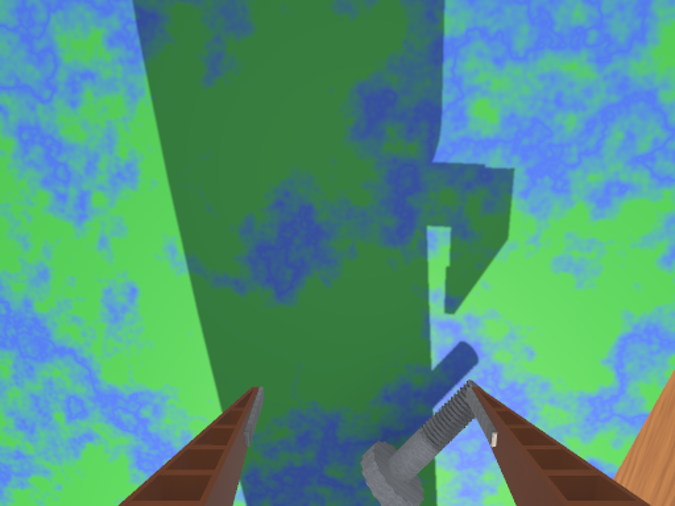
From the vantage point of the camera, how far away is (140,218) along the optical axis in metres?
0.161

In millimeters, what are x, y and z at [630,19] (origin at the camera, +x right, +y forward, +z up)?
(107, 136, 85)

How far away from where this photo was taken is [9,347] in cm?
17.7

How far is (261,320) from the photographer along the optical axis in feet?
0.549

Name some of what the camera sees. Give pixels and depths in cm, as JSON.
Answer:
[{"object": "bolt", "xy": [414, 455], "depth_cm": 15.4}]

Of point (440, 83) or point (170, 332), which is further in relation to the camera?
point (170, 332)

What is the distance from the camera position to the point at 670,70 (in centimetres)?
13.9

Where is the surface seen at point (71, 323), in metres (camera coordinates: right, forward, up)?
(-0.123, 0.173, -0.033)

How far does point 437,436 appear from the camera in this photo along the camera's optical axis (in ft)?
0.500

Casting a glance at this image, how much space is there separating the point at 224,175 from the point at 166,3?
0.068 m

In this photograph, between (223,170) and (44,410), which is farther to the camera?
(44,410)

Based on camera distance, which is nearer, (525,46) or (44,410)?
(525,46)

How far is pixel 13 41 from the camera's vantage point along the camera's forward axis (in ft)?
0.493

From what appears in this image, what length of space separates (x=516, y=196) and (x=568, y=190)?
0.020m

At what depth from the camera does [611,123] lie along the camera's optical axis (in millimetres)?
143

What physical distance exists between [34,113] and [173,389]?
0.436ft

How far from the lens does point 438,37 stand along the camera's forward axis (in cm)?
14.1

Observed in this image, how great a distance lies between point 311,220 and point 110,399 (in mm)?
131
